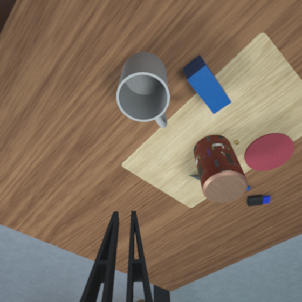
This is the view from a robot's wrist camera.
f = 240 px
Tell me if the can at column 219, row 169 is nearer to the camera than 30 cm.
no
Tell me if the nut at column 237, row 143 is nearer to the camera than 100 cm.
yes
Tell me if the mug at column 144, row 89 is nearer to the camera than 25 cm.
no
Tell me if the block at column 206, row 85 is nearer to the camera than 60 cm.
yes
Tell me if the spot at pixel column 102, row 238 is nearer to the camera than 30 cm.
no
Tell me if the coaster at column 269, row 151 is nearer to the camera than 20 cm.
no
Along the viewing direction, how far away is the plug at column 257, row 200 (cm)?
55.3 cm
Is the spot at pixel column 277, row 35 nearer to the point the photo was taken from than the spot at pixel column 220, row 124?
yes
